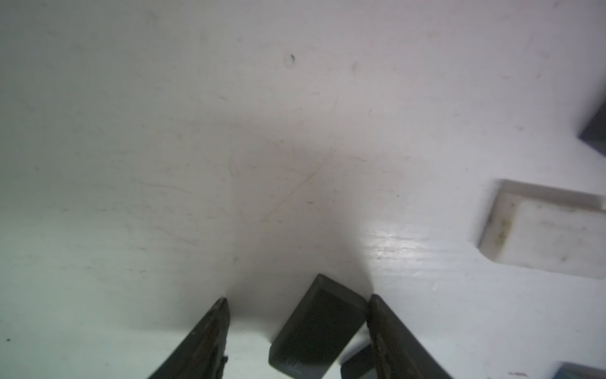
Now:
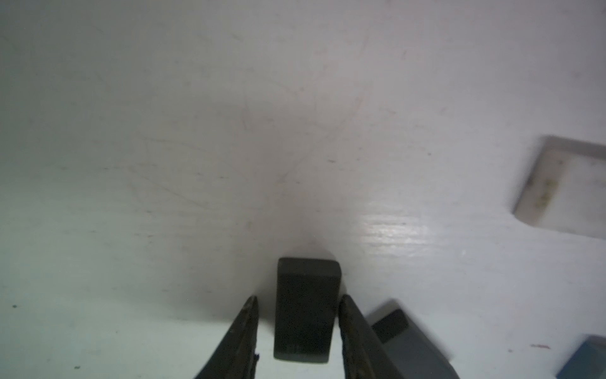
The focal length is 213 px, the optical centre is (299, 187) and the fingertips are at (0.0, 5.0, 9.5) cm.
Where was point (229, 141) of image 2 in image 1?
[217, 185]
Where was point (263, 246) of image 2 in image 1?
[248, 280]
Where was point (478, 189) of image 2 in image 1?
[445, 227]
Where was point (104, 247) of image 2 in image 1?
[99, 282]
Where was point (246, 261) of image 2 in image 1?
[232, 294]
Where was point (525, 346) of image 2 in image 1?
[504, 374]
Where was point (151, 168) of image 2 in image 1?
[145, 209]
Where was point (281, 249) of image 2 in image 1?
[264, 283]
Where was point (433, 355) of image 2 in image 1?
out of view
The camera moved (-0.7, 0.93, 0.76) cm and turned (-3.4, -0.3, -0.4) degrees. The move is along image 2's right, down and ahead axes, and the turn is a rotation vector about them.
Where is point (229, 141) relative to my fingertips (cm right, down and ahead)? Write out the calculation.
In image 1: (217, 185)
Lens distortion: small, but non-square pixels can throw off triangulation
Estimated depth ≈ 7.5 cm
Right of the camera = (x - centre x) · depth / focal length = (229 - 299) · 7.5 / 213 = -2.5 cm
Down from the camera = (y - centre y) · depth / focal length = (141 - 187) · 7.5 / 213 = -1.6 cm
From the fingertips = (right, down, depth) - fingertips = (-2.5, -1.6, 7.5) - (0.0, 5.0, 9.5) = (-2.5, -6.6, -2.0) cm
Is that point where the fingertips would close? no
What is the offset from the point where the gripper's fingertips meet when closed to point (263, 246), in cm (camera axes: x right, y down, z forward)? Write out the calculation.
In image 1: (248, 280)
Lens distortion: small, but non-square pixels can throw off triangulation
Estimated depth ≈ 8.8 cm
Right of the camera = (x - centre x) · depth / focal length = (263 - 299) · 8.8 / 213 = -1.5 cm
Down from the camera = (y - centre y) · depth / focal length = (246 - 187) · 8.8 / 213 = 2.4 cm
From the fingertips = (right, down, depth) - fingertips = (-1.5, 2.4, 8.8) - (0.0, 5.0, 9.5) = (-1.5, -2.6, -0.7) cm
Is that point where the fingertips would close? no
